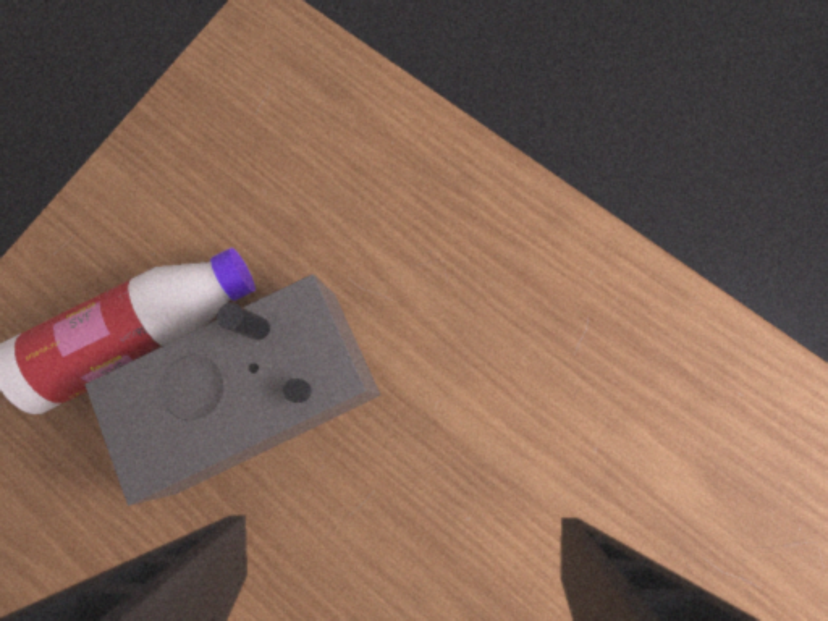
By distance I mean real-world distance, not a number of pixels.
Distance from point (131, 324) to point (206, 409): 0.07 m
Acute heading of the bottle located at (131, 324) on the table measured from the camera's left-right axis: 26°
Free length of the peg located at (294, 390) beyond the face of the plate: 0.01 m
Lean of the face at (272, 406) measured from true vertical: 90°
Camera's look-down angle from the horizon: 79°
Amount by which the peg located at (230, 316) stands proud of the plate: 0.04 m
